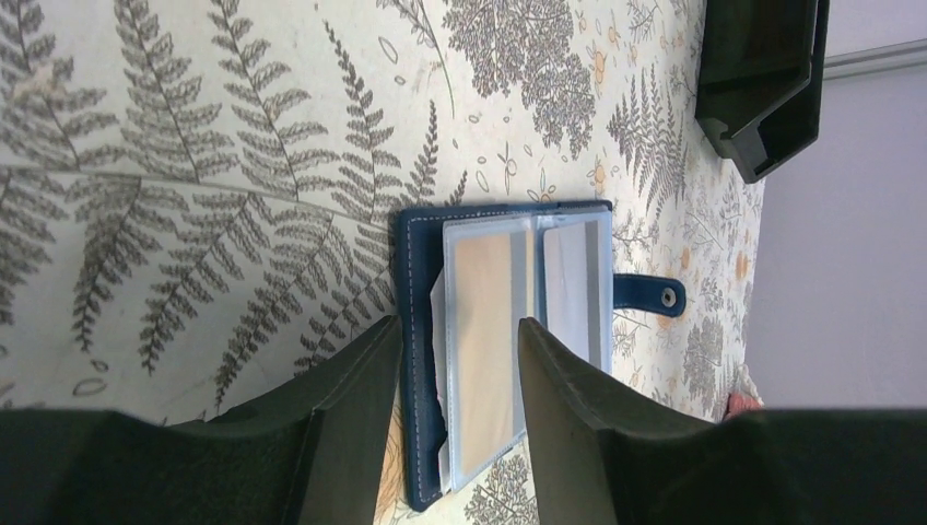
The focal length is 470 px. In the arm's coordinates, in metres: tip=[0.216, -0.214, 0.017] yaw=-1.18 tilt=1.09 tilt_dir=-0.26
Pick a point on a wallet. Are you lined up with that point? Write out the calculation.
Wallet: pixel (516, 256)
Where the gripper would land, going straight down: (430, 321)
Offset right in the image ≈ 0.049 m
Offset up in the image ≈ 0.019 m
Image right, in the arm's axes = (cos(yaw), sin(yaw)) = (cos(-1.18), sin(-1.18)) = (0.381, -0.925)
Image up, in the arm's axes = (-sin(yaw), cos(yaw)) = (0.925, 0.381)
Move = offset right × image right + offset up × image up = 0.049 × (0.381, -0.925) + 0.019 × (0.925, 0.381) = (0.036, -0.038) m
New position = tip + move = (0.216, -0.214) + (0.036, -0.038) = (0.252, -0.252) m
Distance to move = √(0.036² + (-0.038)²) = 0.052 m
Lined up (within 0.02 m)? 0.052 ≥ 0.02, so no
